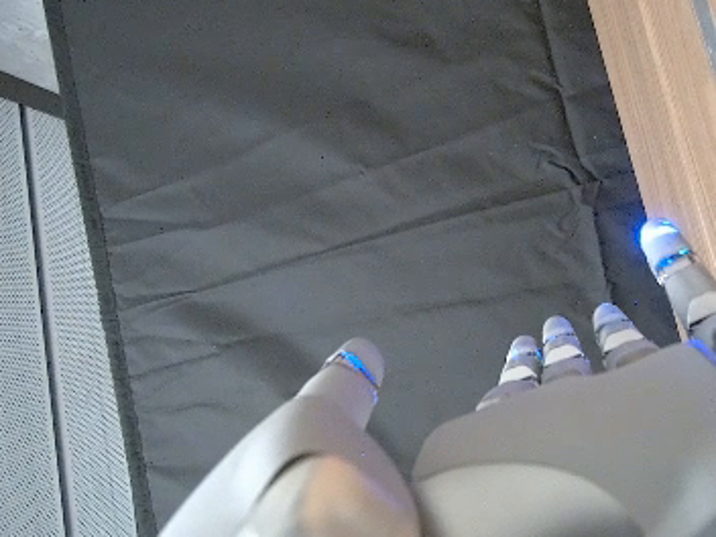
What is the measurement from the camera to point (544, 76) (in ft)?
1.749

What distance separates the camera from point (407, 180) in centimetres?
61.5

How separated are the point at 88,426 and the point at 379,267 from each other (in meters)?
1.206

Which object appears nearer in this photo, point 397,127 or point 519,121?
point 519,121

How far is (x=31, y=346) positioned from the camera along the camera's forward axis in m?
1.446

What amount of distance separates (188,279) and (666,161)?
0.679 meters

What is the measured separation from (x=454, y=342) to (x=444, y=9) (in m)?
0.412

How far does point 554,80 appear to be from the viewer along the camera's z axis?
1.729ft

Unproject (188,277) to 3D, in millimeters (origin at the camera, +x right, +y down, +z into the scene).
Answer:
(-246, 12, 775)

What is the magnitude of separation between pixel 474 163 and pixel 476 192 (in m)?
0.035

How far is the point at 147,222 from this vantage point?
0.811 meters

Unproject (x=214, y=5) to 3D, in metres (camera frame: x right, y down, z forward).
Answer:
(-0.206, -0.370, 0.757)

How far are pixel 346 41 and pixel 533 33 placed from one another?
0.862ft

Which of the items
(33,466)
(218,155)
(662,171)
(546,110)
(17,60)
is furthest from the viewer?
(17,60)

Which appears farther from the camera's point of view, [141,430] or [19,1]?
[19,1]

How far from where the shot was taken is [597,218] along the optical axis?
0.503 m

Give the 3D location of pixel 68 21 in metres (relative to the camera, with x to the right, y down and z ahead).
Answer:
(-0.463, -0.380, 0.888)

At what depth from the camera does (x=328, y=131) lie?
26.31 inches

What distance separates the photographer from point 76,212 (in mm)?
1664

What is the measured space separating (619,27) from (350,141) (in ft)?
1.215

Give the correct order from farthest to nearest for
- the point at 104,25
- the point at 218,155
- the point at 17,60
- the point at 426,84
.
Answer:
the point at 17,60 → the point at 104,25 → the point at 218,155 → the point at 426,84

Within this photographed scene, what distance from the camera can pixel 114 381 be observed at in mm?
838

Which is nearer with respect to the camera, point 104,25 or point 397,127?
point 397,127
